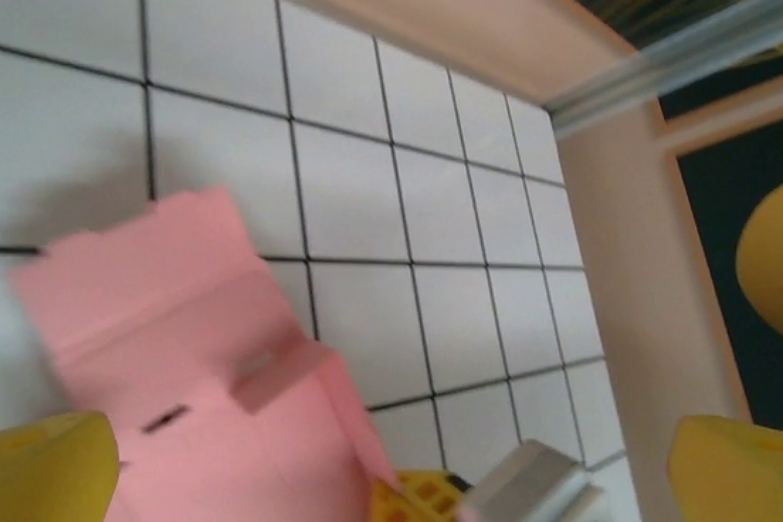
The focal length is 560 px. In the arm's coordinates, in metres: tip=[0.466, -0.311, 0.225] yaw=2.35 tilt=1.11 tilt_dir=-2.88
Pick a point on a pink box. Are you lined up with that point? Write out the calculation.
Pink box: at (253, 454)
Going straight down, the gripper lands at: (29, 469)
Error right in the picture: about 0.086 m
Error up in the picture: about 0.009 m
Picture right, in the arm's axes = (cos(yaw), sin(yaw)) = (cos(2.35), sin(2.35)) = (-0.703, 0.711)
Picture up, in the arm's axes = (-sin(yaw), cos(yaw)) = (-0.711, -0.703)
Move = error right * picture right + error up * picture up = 0.086 * (-0.703, 0.711) + 0.009 * (-0.711, -0.703) = (-0.067, 0.055) m
New position = tip + move = (0.466, -0.311) + (-0.067, 0.055) = (0.399, -0.256) m
Length of the move = sqrt((-0.067)^2 + 0.055^2) = 0.087 m
Lined up (within 0.02 m)? 0.087 >= 0.02, so no
